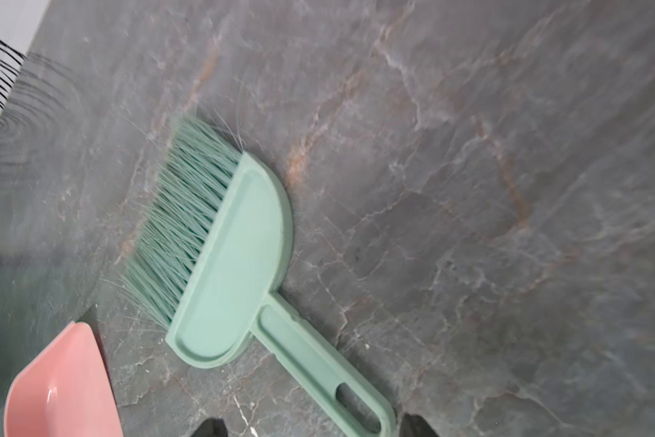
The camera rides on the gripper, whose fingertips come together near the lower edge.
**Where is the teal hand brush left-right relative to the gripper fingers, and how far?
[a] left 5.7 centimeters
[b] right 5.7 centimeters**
a

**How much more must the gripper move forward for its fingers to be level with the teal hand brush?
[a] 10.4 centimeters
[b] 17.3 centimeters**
a

